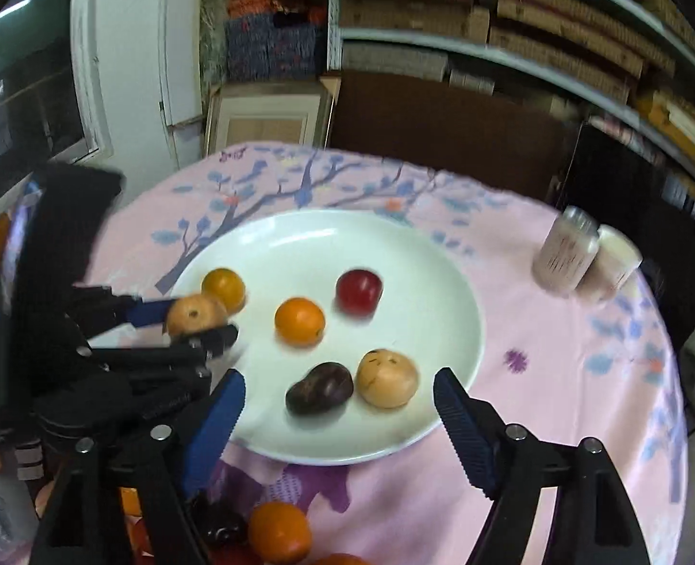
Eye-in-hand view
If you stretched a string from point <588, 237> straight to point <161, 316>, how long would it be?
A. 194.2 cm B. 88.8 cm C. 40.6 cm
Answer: C
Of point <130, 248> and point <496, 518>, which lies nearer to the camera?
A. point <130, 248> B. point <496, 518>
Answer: B
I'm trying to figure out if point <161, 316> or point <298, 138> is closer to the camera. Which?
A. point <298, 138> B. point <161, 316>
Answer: B
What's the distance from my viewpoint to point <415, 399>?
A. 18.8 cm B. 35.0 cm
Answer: A
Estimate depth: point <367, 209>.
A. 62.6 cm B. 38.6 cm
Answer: B
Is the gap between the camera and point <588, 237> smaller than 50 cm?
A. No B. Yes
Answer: B
